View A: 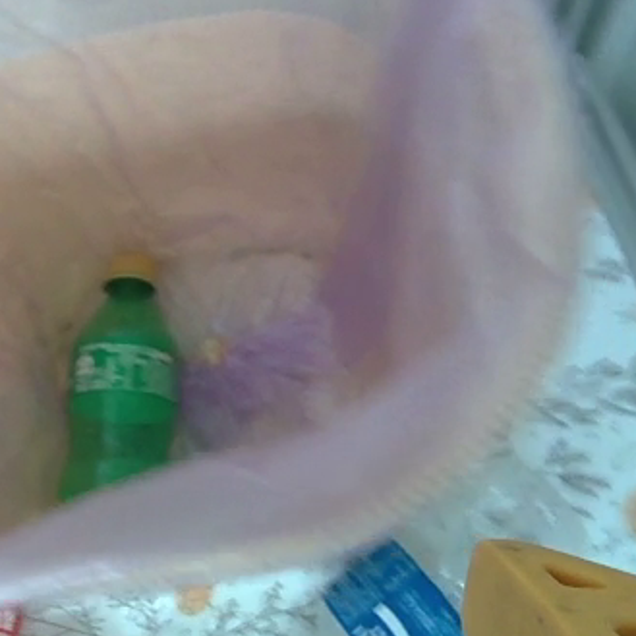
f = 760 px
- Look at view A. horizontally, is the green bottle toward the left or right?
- left
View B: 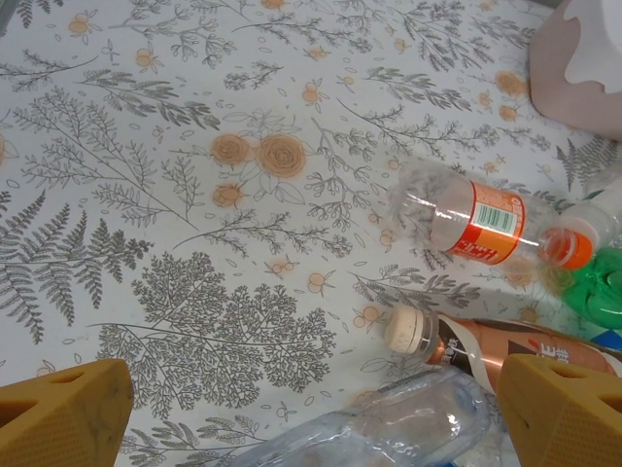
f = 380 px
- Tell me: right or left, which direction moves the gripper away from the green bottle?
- left
